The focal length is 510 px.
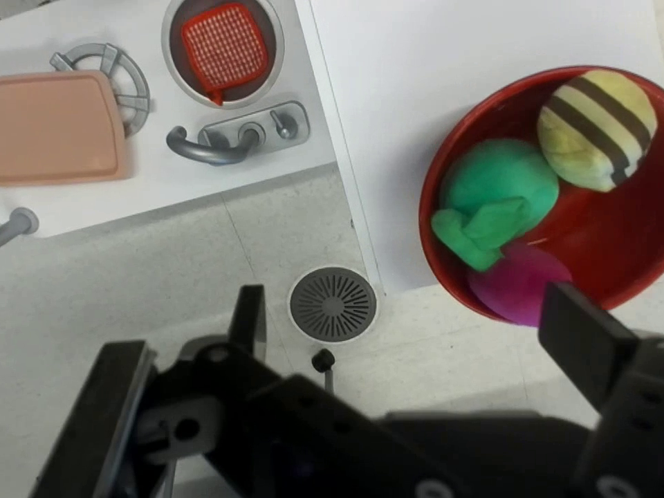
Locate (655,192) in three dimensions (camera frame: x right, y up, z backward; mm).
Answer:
(191, 33, -307)

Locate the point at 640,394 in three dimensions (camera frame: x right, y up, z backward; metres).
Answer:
(0.056, -0.027, -0.095)

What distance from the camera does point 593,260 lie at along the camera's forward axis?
343 millimetres

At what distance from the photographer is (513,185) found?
291 millimetres

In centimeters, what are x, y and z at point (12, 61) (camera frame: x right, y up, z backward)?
(-43.0, 25.3, -66.8)

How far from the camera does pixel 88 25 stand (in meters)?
0.651

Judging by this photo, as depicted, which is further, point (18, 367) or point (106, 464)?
point (18, 367)

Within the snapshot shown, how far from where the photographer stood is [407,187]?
0.354 meters

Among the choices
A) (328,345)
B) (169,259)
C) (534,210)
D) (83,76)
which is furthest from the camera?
(328,345)

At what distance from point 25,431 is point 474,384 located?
53.21 inches

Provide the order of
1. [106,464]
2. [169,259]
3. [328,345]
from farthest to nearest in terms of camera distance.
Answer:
1. [328,345]
2. [169,259]
3. [106,464]

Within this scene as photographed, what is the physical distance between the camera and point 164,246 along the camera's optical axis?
127.0cm

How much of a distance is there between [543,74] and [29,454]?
5.924ft

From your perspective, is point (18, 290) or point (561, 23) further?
point (18, 290)

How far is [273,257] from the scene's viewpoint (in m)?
1.287

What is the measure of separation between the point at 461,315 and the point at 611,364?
4.220 feet

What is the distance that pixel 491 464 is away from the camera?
0.085 metres

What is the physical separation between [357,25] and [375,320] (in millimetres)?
1115

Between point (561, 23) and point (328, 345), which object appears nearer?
point (561, 23)

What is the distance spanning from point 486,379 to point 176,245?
936 millimetres

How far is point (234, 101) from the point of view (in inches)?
27.43

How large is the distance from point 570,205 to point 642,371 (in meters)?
0.275

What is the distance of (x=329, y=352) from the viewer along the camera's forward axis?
1405 mm
